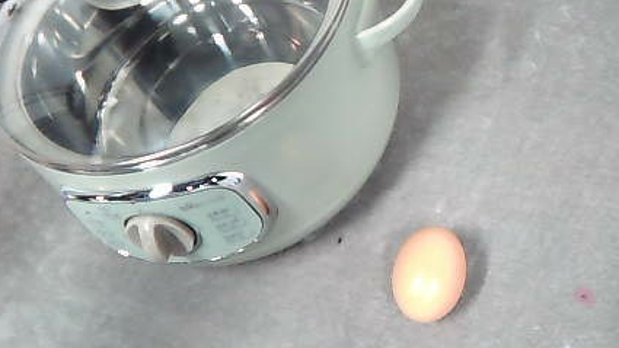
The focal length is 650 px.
Measuring x from the photo's centre, increasing to the right, is the lid's horizontal error negative or positive? negative
If someone accidentally deleted half the image and the knob survived, which half went, left or right? right
Turn this picture upside down. Is the egg near x=428, y=275 then on the right or left of the lid? left
Setting something down next to the egg near x=428, y=275 but not between the egg near x=428, y=275 and the knob, which side of the egg near x=428, y=275 should it go, right or left? right
In standard image coordinates, where y grows downward, which of the knob or the lid has the smaller y value? the lid
